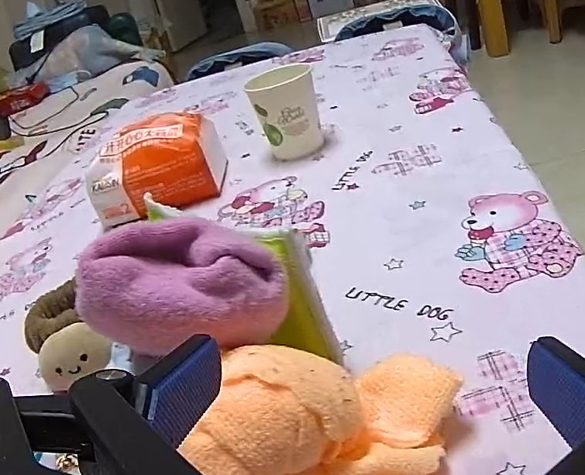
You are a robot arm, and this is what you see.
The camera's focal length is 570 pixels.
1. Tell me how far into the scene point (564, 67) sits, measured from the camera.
65.0 in
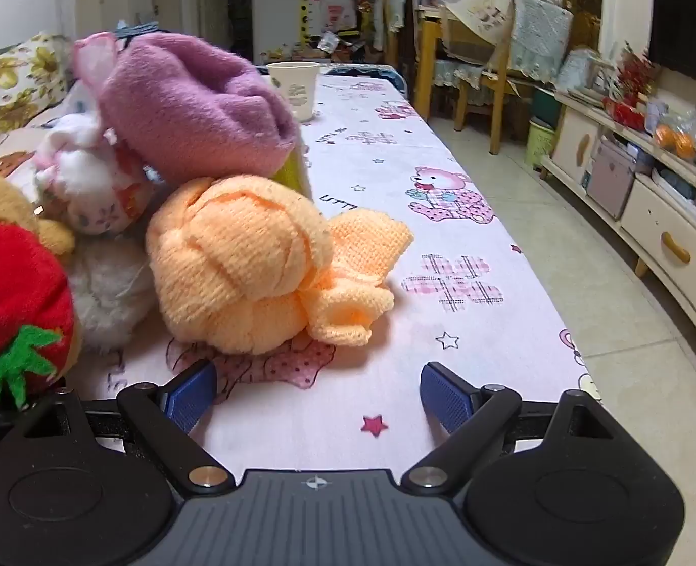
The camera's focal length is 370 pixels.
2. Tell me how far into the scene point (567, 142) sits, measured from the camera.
48.9 in
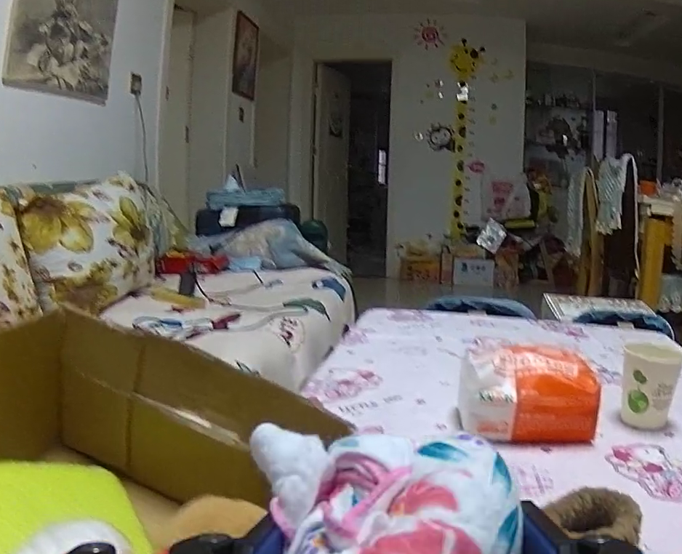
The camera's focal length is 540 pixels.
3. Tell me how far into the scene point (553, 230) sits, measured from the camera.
149.9 in
